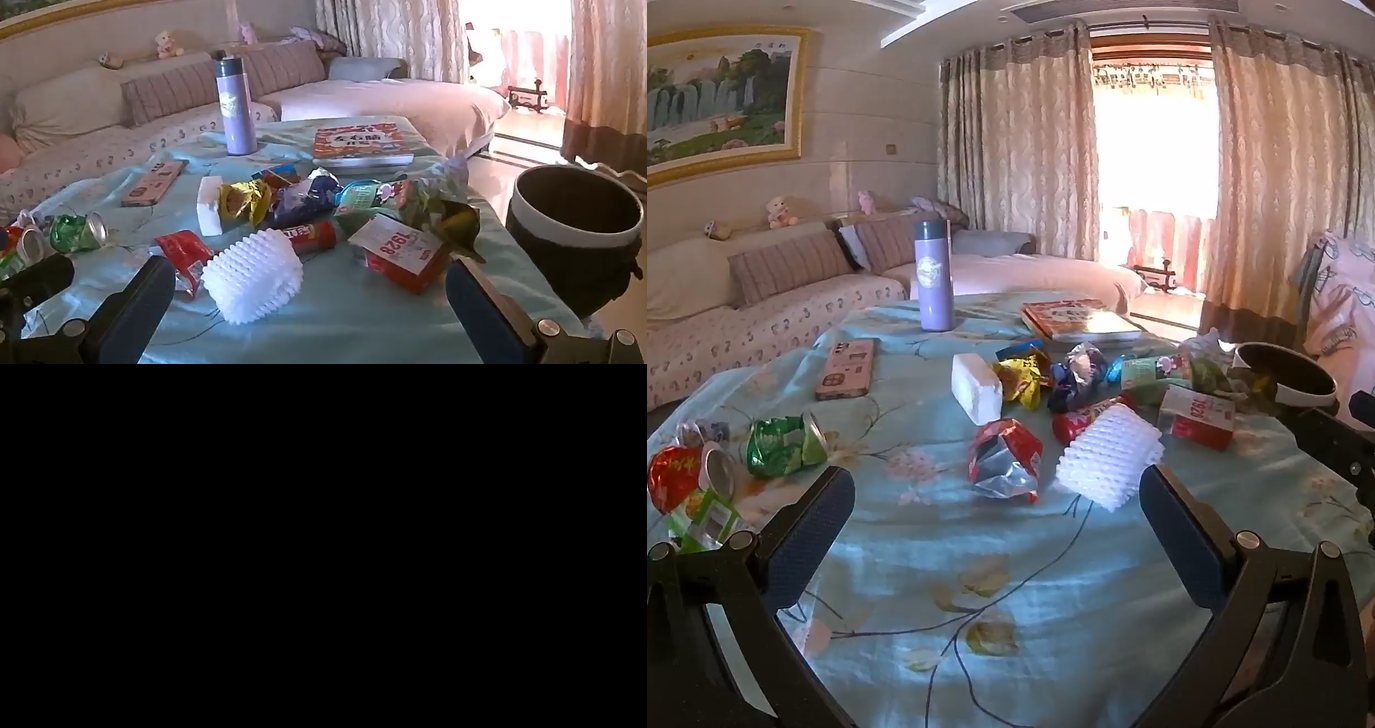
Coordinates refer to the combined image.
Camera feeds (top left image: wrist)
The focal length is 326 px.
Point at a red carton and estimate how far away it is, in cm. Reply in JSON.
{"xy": [400, 254], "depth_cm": 26.9}
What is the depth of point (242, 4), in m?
2.43
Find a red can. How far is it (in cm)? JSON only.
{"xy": [310, 235], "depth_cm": 32.8}
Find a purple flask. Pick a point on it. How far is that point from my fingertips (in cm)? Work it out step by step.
Where the fingertips would meet: at (310, 255), depth: about 12.9 cm
Purple flask: at (238, 108), depth: about 60.9 cm
Ahead = object depth - fingertip depth = 60.9 - 12.9 = 48.0 cm
Right of the fingertips: about -13.3 cm
Down from the fingertips: about -14.4 cm
Total distance = sqrt(ahead^2 + right^2 + down^2) = sqrt(48.0^2 + (-13.3)^2 + (-14.4)^2) = 51.8 cm
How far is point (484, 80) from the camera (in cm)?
311.6
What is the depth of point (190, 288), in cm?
27.9
